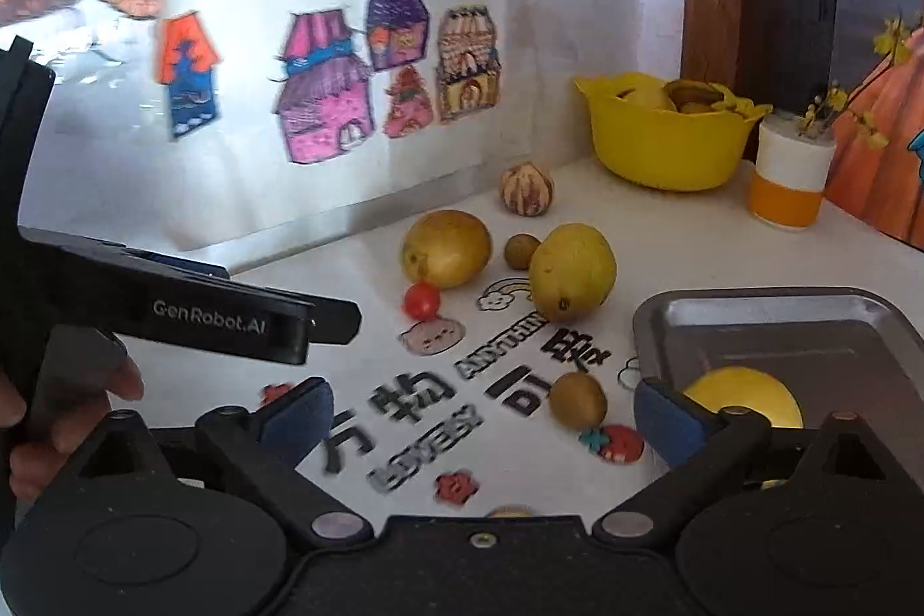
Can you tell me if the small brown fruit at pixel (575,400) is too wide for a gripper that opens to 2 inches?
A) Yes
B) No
B)
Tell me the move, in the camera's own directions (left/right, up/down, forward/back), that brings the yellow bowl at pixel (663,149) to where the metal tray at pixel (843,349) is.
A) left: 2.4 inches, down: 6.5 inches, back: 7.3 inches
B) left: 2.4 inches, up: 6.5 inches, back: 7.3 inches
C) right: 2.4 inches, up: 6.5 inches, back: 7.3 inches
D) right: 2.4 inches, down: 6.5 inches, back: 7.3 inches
D)
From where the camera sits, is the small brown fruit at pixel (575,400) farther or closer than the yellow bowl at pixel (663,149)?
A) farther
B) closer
B)
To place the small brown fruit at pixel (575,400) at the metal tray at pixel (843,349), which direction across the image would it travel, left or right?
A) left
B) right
B)
